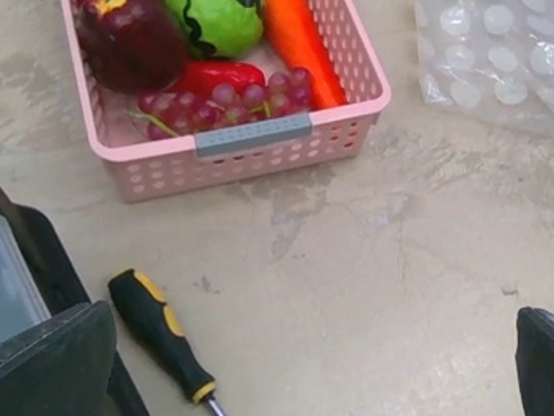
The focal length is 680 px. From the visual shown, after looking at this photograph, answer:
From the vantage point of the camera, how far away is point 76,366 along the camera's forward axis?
13.1 cm

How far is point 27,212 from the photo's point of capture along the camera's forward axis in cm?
38.2

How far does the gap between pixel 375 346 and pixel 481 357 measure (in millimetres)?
78

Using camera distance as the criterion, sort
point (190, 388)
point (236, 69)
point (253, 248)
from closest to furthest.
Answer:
point (190, 388) → point (253, 248) → point (236, 69)

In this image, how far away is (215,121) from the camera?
1.656 ft

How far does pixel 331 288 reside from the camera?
0.50m

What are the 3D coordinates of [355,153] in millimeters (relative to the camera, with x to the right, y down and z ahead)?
(64, -44, 544)

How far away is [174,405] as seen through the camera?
1.487 feet

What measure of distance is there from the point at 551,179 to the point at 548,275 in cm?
9.1

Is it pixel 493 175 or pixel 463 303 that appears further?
pixel 493 175

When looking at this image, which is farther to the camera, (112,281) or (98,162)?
(98,162)

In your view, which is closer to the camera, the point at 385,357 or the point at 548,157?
the point at 385,357

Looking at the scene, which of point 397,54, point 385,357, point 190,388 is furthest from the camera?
point 397,54

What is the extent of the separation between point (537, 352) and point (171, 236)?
0.41 meters

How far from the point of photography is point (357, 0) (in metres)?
0.64

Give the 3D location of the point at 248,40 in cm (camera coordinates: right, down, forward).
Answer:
(-2.1, -13.4, 54.4)

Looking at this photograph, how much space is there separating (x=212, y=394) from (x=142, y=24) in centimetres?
25.4

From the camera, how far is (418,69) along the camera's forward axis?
603mm

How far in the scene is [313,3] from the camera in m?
0.58

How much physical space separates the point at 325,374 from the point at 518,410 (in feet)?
0.46

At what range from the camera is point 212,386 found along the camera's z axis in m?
0.45

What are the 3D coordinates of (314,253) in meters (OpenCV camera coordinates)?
(0.029, 0.034, 0.511)
